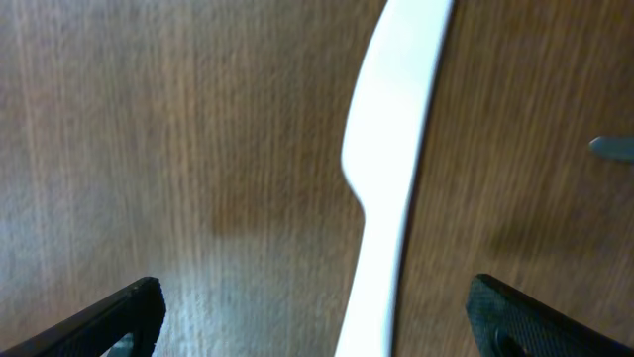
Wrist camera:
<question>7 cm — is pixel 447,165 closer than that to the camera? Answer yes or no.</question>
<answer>no</answer>
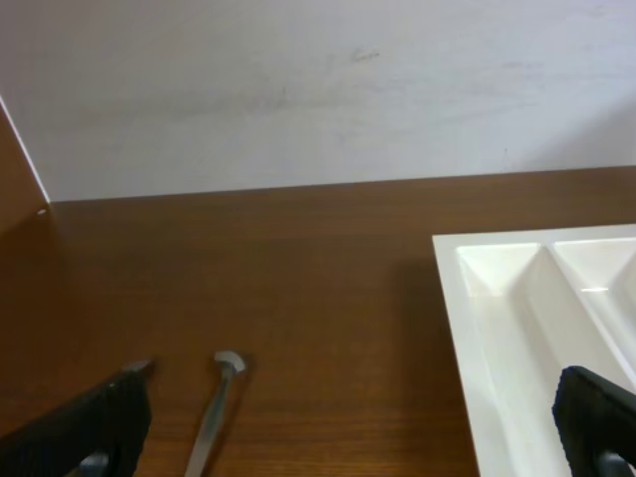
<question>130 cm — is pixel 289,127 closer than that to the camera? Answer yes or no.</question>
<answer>yes</answer>
